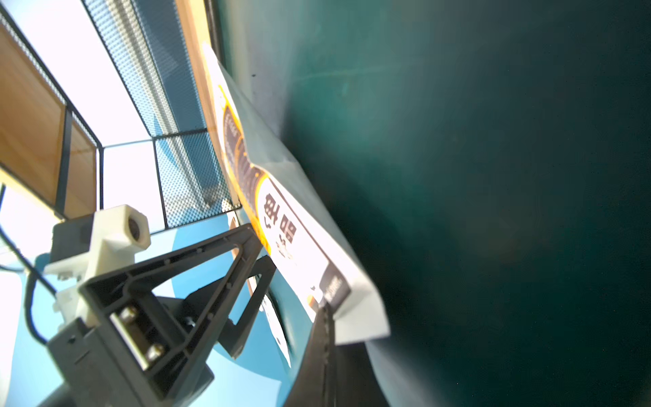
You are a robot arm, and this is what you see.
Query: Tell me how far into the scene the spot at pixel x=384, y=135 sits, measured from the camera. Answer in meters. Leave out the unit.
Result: 0.056
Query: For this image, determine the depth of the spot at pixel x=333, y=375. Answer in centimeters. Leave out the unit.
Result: 6.2
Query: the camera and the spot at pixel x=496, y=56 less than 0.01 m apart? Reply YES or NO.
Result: NO
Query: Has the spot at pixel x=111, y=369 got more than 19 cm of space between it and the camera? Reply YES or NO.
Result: NO
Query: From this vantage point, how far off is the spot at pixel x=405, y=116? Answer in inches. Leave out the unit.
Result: 1.9
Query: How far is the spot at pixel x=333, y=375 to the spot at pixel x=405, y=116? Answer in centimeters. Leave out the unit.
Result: 6.5
